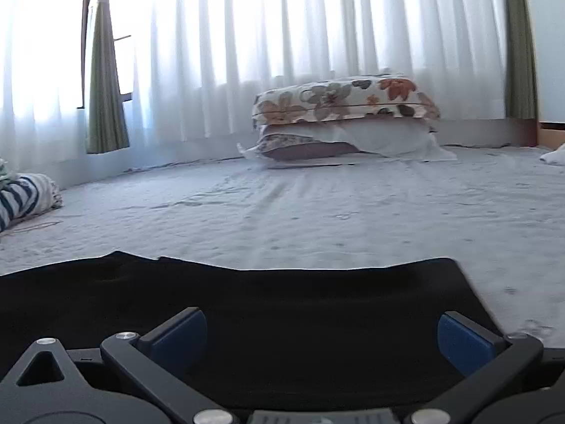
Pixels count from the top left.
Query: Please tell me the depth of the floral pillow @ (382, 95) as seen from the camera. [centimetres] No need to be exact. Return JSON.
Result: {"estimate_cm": 132}
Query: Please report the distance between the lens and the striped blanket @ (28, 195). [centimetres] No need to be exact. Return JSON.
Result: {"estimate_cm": 84}
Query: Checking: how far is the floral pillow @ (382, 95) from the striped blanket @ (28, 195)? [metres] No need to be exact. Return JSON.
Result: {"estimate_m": 1.24}
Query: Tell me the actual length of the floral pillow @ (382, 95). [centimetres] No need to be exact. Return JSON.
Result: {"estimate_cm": 64}
